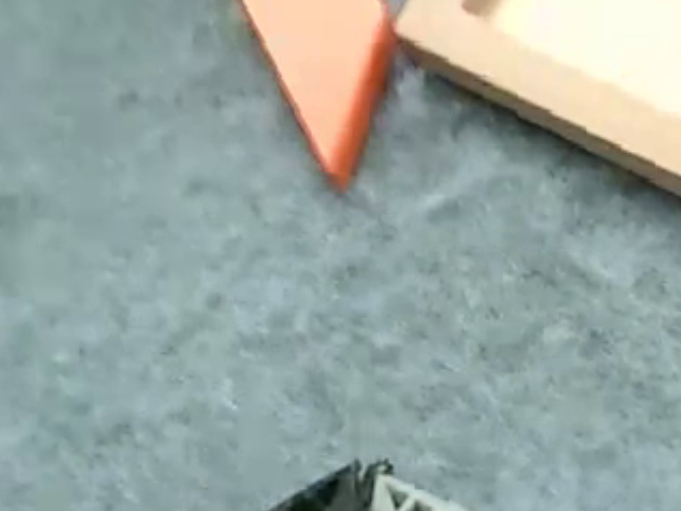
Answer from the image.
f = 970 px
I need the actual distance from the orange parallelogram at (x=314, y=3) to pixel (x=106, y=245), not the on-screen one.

about 6.5 centimetres

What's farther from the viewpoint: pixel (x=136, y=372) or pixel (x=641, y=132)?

pixel (x=136, y=372)

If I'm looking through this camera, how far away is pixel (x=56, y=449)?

about 19.8 centimetres

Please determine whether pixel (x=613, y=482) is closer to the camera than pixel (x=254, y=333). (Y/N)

Y

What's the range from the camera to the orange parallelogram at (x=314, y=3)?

about 19.6 centimetres

